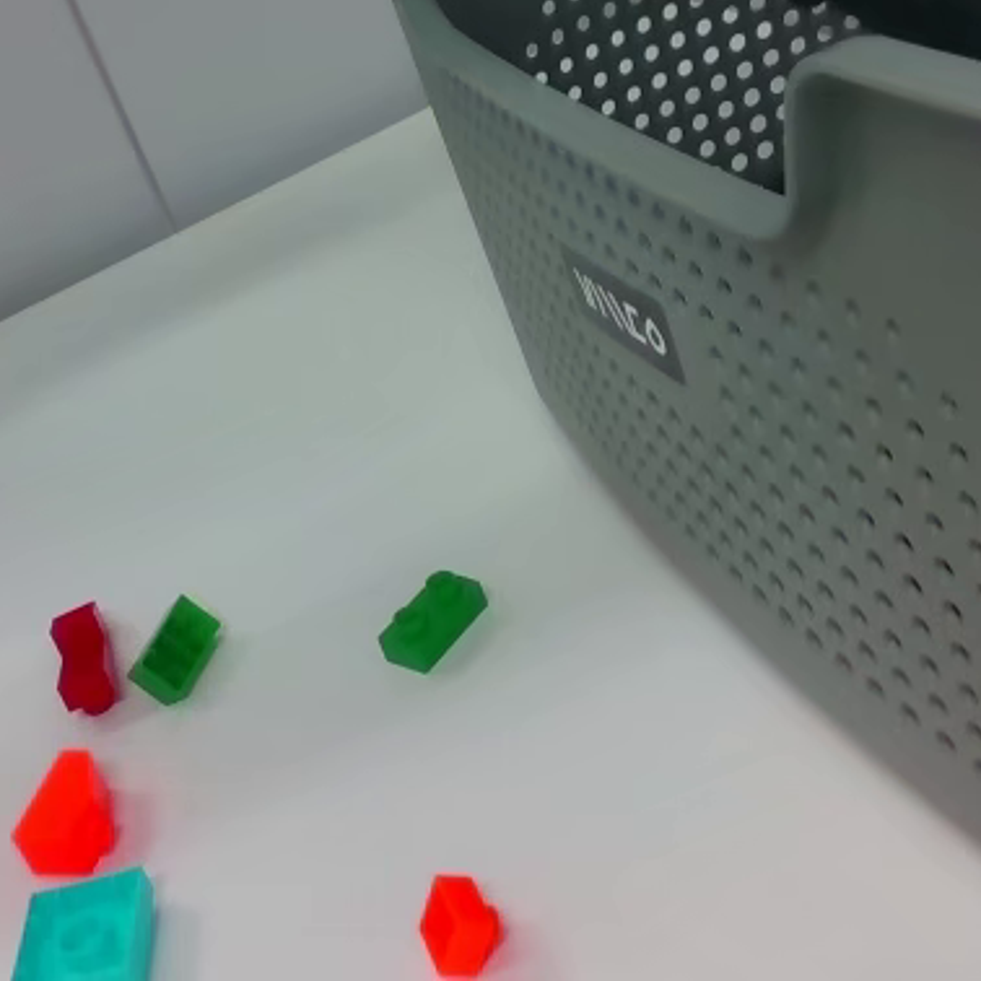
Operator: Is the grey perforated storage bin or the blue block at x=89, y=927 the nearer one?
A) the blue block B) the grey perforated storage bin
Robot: B)
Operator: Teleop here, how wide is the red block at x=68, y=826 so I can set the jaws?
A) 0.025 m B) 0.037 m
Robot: A)
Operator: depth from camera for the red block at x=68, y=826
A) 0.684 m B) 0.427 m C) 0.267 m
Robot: B)
